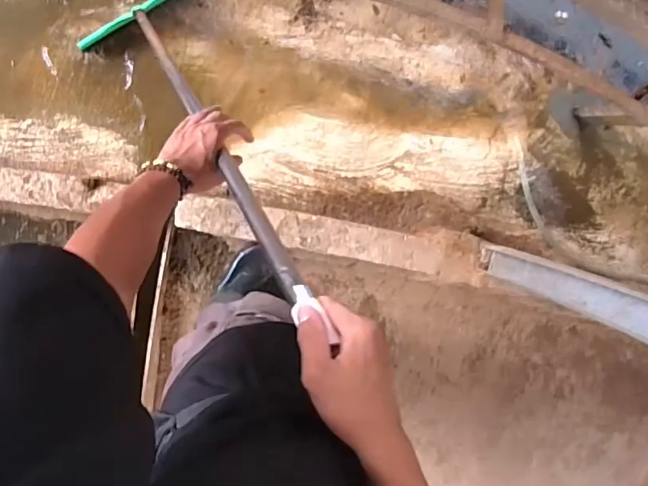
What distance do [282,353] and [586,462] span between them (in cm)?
173.5

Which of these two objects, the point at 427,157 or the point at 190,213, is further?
the point at 427,157

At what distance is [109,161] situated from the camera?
3.856 feet

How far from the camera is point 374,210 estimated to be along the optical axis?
1.327 metres

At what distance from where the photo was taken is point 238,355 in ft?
1.498

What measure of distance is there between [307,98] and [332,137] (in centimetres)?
12.6

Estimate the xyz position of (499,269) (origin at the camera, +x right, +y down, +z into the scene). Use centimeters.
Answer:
(41.6, 5.2, 112.0)

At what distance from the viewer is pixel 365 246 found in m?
1.117

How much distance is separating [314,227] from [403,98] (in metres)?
0.520

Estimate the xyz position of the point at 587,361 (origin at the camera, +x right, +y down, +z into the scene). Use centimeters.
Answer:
(96.4, 38.9, 156.7)

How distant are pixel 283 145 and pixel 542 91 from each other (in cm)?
84.0

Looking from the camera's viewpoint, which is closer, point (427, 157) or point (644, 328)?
point (644, 328)

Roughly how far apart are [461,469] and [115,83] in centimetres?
162.4

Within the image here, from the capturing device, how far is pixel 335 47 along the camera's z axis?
1277 millimetres

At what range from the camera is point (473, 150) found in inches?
55.25

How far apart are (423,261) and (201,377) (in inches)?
31.84

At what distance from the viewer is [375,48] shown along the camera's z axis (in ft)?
4.279

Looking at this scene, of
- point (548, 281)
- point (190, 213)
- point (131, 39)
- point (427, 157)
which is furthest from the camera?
point (427, 157)

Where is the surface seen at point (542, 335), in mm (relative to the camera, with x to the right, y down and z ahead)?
(737, 286, 1522)

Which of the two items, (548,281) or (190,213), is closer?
(548,281)

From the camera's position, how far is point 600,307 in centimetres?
78.2

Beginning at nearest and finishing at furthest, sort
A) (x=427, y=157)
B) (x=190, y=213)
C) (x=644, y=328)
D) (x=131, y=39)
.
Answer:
(x=644, y=328)
(x=190, y=213)
(x=131, y=39)
(x=427, y=157)

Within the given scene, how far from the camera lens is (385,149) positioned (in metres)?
1.340
